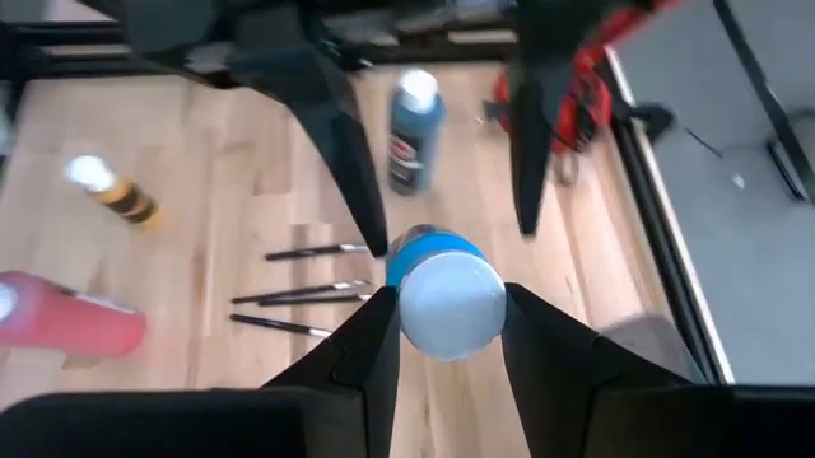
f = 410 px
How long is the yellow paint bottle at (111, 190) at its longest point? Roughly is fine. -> That's around 10 centimeters.
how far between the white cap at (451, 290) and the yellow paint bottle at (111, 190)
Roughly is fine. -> Roughly 41 centimeters in a straight line.
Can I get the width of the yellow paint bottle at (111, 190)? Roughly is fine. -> Approximately 3 centimeters.
